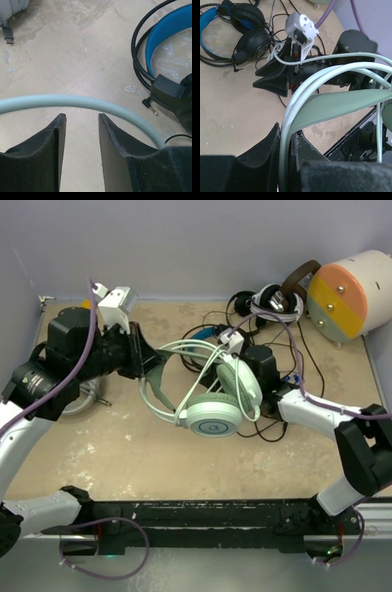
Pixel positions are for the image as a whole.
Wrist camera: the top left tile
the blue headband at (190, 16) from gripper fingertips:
23.0 centimeters
